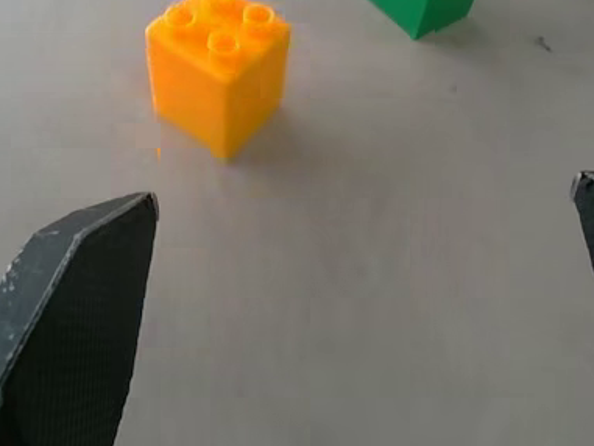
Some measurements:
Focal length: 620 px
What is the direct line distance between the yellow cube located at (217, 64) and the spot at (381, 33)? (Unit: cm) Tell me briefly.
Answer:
I get 9.2 cm.
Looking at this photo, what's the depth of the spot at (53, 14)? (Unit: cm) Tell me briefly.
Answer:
Somewhere near 23.1 cm.
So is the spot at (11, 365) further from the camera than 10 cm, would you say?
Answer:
no
